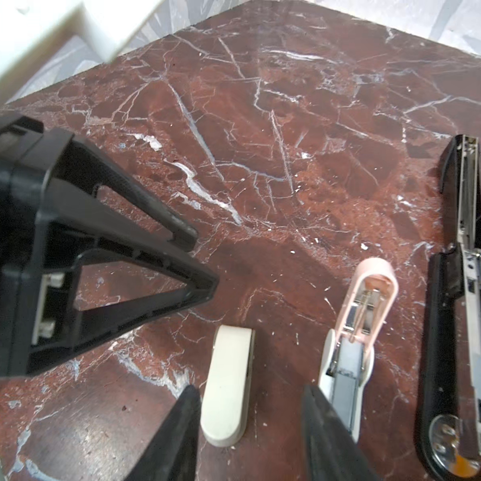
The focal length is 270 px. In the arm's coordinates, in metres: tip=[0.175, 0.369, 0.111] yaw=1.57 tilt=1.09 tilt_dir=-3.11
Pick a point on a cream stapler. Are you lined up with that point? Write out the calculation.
Cream stapler: pixel (227, 383)
Where the gripper would land if lowered vertically: (254, 421)
Offset right in the image ≈ -0.013 m
Offset up in the image ≈ 0.016 m
Image right, in the arm's axes = (cos(yaw), sin(yaw)) = (cos(1.57), sin(1.57)) = (0.001, 1.000)
Image up, in the arm's axes = (-sin(yaw), cos(yaw)) = (-1.000, 0.001)
Move = offset right × image right + offset up × image up = -0.013 × (0.001, 1.000) + 0.016 × (-1.000, 0.001) = (-0.016, -0.013) m
Goal = tip + move = (0.175, 0.369) + (-0.016, -0.013) = (0.159, 0.356) m
Distance to move = √((-0.016)² + (-0.013)²) = 0.021 m
Lined up (within 0.02 m)? 0.021 ≥ 0.02, so no
